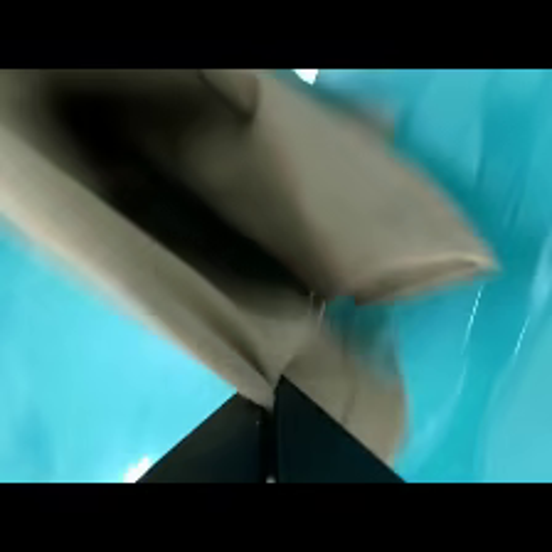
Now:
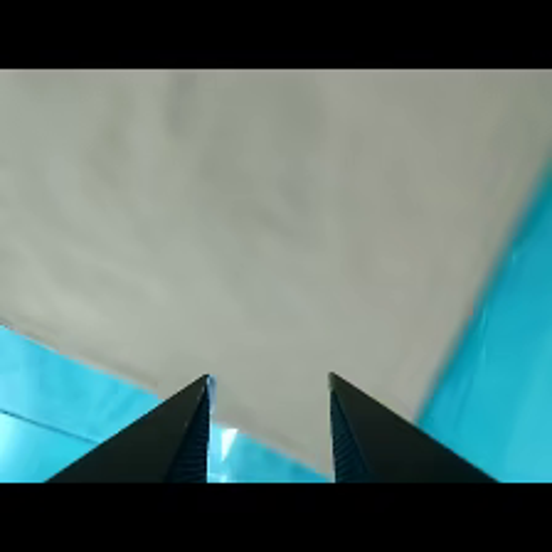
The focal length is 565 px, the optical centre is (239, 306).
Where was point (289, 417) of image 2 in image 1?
out of view
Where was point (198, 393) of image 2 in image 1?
on the gripper
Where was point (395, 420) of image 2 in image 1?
on the gripper
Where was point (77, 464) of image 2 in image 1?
on the gripper
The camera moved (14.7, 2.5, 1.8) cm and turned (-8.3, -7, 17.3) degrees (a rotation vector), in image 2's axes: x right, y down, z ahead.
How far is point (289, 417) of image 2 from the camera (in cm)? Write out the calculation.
Match in image 1: out of view, so can't triangulate
Estimated depth: about 36.2 cm
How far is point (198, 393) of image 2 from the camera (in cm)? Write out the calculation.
Match in image 1: it moves with the camera, so can't triangulate
Estimated depth: about 15.1 cm
